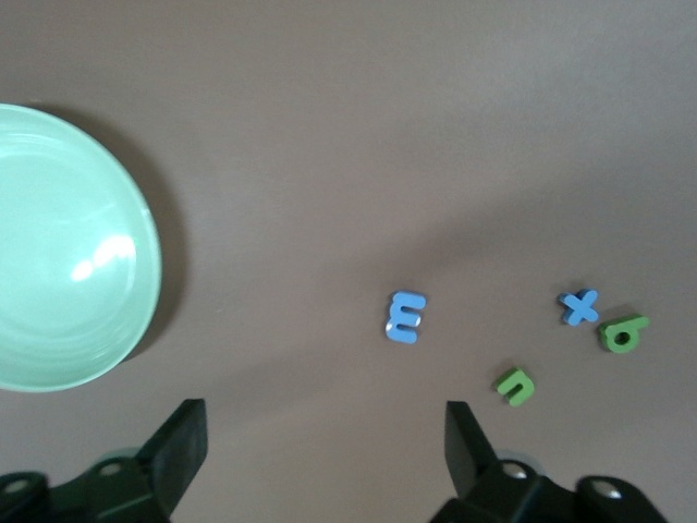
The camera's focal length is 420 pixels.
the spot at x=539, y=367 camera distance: 325 mm
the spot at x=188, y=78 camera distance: 285 mm
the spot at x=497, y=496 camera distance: 95 mm
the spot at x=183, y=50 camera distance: 281 mm
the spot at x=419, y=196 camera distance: 300 mm
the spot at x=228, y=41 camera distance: 280 mm
